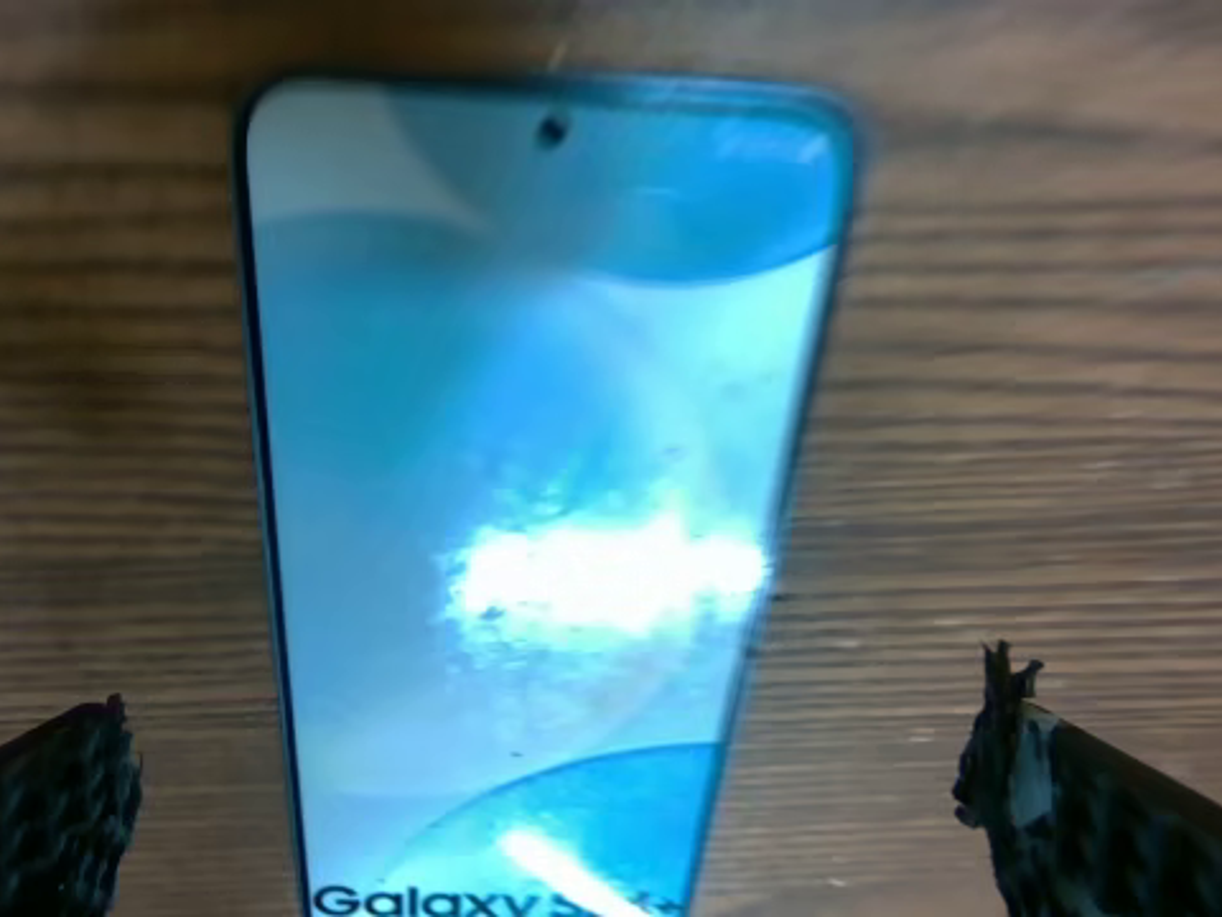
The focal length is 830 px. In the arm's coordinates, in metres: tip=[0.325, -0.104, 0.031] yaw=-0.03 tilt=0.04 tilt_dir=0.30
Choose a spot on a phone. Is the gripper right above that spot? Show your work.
Phone: pixel (540, 245)
Going straight down, the gripper lands at: (514, 568)
Error right in the image ~ 0.003 m
Error up in the image ~ 0.050 m
Image right, in the arm's axes = (cos(yaw), sin(yaw)) = (cos(-0.03), sin(-0.03)) = (1.000, -0.030)
Image up, in the arm's axes = (-sin(yaw), cos(yaw)) = (0.030, 1.000)
Move = error right * image right + error up * image up = 0.003 * (1.000, -0.030) + 0.050 * (0.030, 1.000) = (0.005, 0.050) m
Goal = tip + move = (0.325, -0.104) + (0.005, 0.050) = (0.330, -0.054) m
Distance to move = sqrt(0.005**2 + 0.050**2) = 0.050 m
Lined up (within 0.02 m)? 0.050 >= 0.02, so no
